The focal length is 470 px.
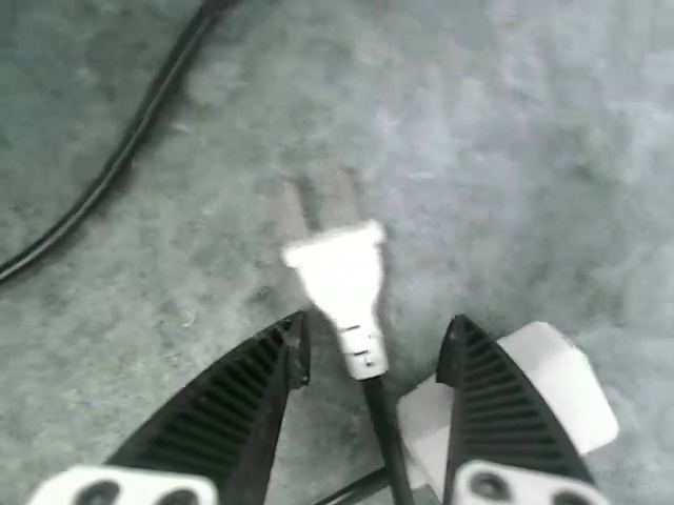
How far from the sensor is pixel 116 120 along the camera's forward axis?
111 mm

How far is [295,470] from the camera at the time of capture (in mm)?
133

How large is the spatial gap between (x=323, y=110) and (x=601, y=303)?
3.66 inches

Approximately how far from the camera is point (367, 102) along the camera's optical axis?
0.384 ft

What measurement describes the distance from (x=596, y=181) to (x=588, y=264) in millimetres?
23

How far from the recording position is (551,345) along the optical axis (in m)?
0.12

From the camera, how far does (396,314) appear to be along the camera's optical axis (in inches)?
5.01

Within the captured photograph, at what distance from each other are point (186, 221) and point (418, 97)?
6.5 cm

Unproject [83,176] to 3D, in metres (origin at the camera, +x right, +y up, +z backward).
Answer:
(-0.062, 0.018, -0.113)

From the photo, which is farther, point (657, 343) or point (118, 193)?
point (657, 343)

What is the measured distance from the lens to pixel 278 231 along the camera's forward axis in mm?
120

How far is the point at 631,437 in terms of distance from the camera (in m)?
0.14

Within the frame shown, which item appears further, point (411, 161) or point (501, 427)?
point (411, 161)

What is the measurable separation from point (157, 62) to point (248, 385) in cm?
7.6

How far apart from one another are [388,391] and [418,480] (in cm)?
2.5

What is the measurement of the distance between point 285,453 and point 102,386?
5.1cm

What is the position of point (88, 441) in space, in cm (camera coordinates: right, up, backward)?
(-6.7, -4.9, -12.5)

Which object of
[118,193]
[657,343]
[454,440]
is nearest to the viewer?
[454,440]

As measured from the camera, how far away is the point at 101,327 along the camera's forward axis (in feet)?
0.39

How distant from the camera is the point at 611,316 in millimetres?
135

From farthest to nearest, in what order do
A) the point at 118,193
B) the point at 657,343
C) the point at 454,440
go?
the point at 657,343 > the point at 118,193 > the point at 454,440

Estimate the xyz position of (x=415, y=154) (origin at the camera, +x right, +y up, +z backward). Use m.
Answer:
(0.018, 0.025, -0.120)

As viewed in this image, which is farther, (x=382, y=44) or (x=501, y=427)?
(x=382, y=44)
